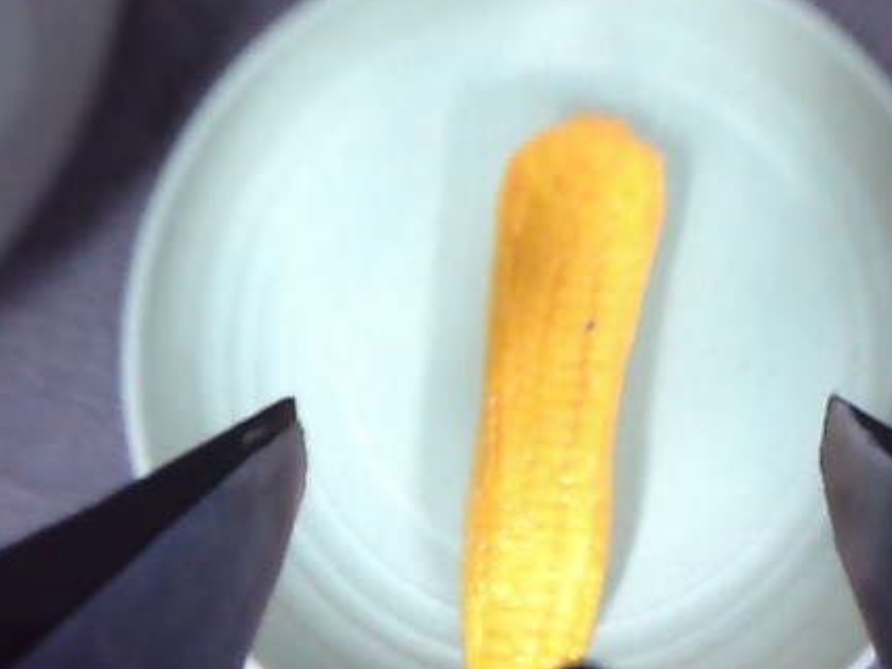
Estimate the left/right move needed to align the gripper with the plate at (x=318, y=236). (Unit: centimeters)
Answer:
Left by 6.3cm.
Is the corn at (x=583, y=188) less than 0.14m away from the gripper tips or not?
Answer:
Yep.
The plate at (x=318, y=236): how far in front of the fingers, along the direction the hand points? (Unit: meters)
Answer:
Approximately 0.111m.
